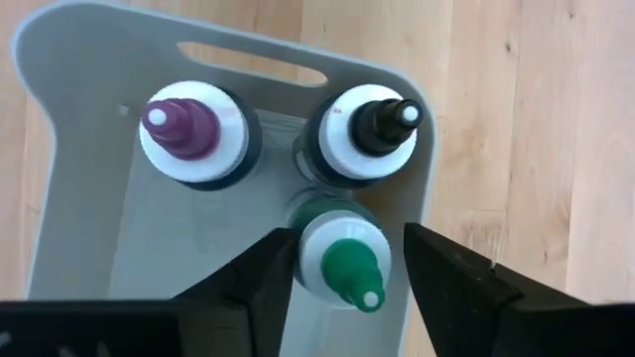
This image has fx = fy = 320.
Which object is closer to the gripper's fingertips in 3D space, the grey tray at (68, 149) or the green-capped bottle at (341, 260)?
green-capped bottle
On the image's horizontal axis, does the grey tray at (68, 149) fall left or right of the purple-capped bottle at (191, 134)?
left
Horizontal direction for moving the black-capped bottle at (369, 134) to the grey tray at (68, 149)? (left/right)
left
